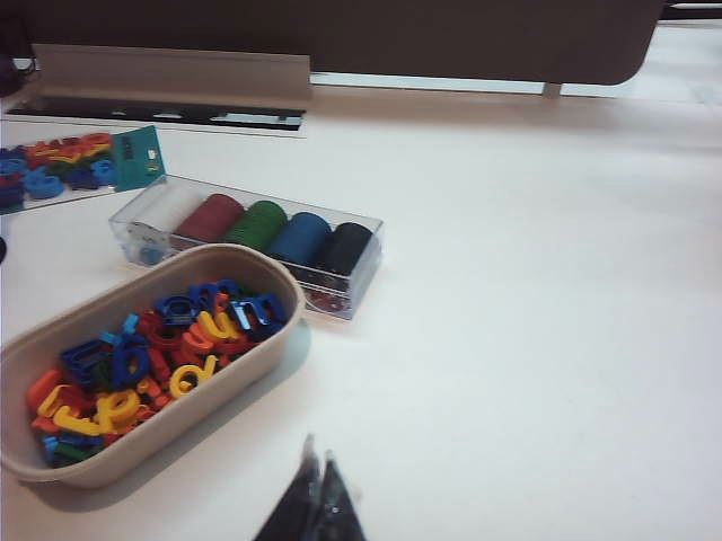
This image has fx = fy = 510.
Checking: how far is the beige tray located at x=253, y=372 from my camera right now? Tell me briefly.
Looks like 31.8 centimetres.
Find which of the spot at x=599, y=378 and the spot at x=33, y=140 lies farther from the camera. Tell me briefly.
The spot at x=33, y=140 is more distant.
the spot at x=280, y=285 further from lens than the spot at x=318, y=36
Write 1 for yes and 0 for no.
0
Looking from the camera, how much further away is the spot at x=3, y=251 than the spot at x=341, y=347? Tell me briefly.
The spot at x=3, y=251 sits 7.3 centimetres further back.
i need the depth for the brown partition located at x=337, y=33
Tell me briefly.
Roughly 65.5 centimetres.
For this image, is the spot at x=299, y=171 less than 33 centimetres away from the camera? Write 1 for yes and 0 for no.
0
